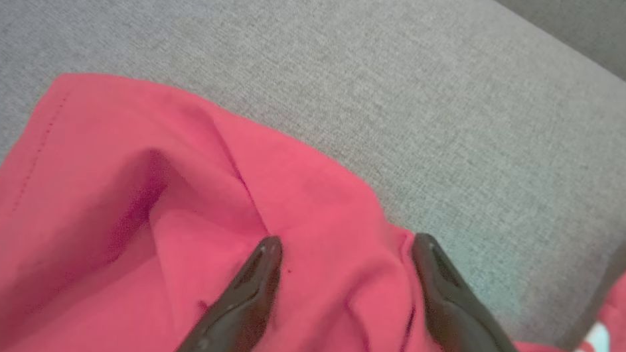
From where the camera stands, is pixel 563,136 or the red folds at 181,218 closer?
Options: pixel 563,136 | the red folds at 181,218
the red folds at 181,218
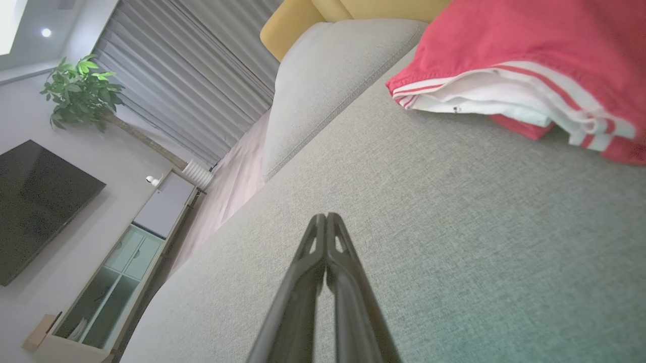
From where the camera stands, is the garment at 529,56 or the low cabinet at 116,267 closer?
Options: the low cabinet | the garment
the garment
